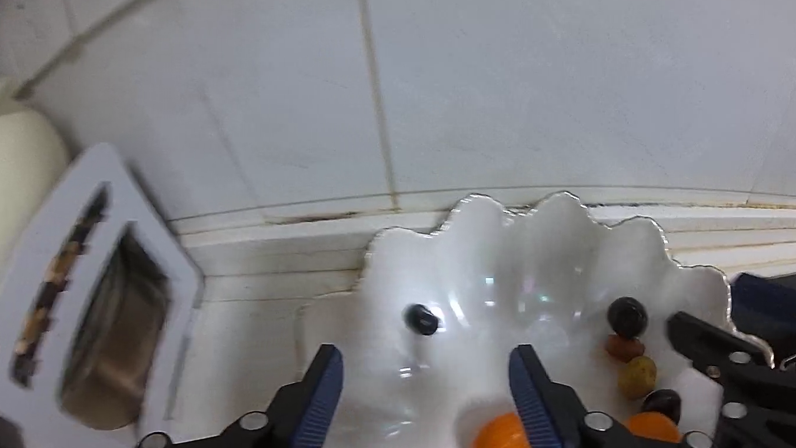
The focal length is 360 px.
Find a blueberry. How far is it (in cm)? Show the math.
Pixel: (421, 319)
Edges: (406, 307), (435, 333)
Apparent size = √((435 − 406)² + (333 − 307)²) = 39 px
Physical size ≈ 2.5 cm
Distance from the camera = focal length × physical size ÷ apparent size = 360 × 2.5 ÷ 39 = 23.1 cm
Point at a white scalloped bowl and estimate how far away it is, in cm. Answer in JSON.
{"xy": [523, 236], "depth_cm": 23.4}
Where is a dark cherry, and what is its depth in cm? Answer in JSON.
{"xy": [626, 315], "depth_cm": 20.9}
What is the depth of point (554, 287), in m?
0.239
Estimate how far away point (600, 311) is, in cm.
23.2
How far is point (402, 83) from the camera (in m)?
0.188
